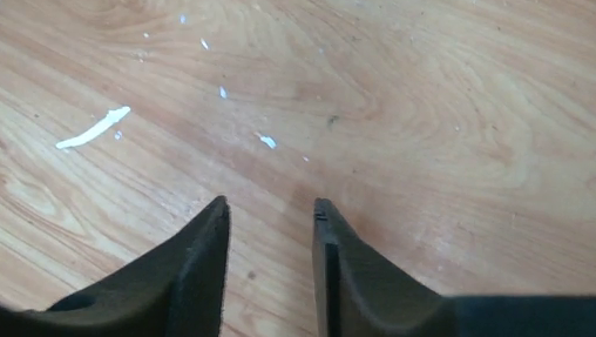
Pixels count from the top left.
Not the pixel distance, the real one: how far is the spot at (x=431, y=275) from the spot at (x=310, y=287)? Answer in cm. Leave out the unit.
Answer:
4.4
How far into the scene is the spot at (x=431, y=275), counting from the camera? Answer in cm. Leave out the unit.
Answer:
18.4
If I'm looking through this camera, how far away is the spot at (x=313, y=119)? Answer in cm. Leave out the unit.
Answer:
19.1
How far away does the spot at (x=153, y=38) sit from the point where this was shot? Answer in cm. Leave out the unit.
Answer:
20.0
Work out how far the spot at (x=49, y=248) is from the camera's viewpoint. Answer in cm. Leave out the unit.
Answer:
20.2
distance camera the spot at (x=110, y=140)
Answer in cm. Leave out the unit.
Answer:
20.1
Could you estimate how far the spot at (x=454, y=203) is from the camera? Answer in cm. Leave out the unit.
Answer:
18.4
